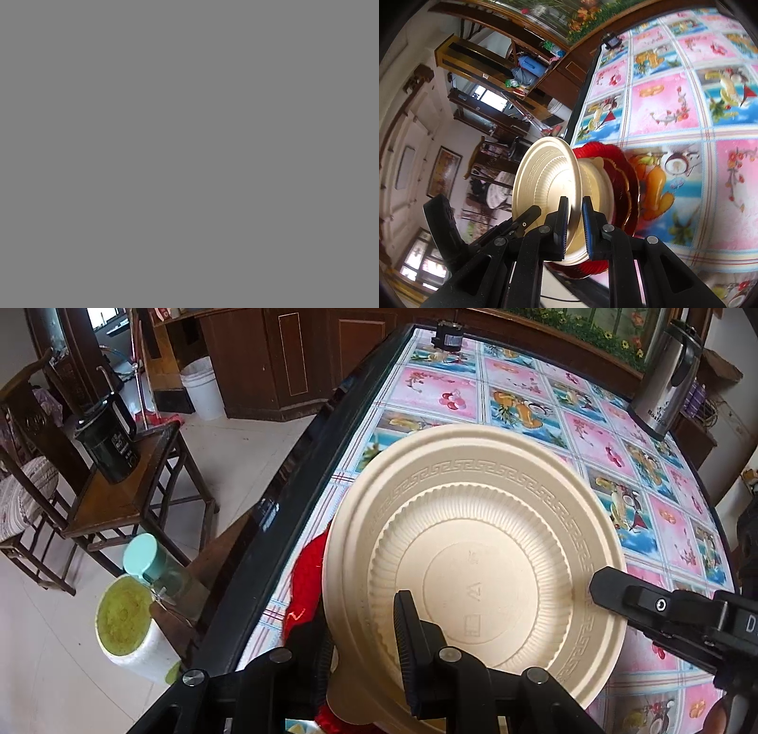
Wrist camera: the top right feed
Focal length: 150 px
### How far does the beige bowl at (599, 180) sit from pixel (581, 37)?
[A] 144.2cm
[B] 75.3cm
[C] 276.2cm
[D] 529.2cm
A

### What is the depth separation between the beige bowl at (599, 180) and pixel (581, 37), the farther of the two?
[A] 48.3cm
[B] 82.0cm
B

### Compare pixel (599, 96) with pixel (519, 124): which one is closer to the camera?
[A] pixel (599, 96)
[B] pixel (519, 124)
A

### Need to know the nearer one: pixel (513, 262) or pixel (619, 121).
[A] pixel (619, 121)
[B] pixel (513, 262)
B

